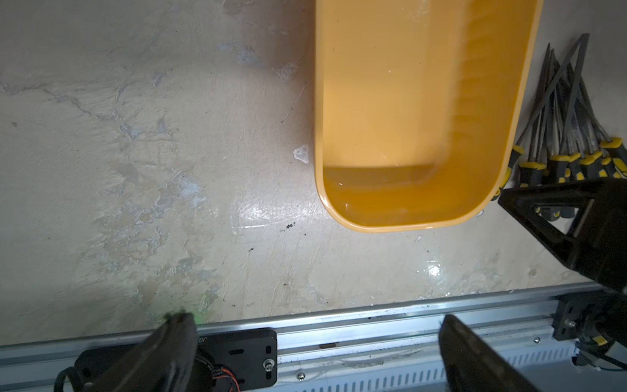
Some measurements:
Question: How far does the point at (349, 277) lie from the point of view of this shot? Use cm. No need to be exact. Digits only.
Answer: 30

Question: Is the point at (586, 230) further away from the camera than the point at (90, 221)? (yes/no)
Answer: No

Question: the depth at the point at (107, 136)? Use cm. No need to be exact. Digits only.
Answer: 22

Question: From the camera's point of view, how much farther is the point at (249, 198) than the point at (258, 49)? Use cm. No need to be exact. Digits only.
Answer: 4

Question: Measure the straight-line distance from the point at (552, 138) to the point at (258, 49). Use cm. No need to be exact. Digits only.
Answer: 34

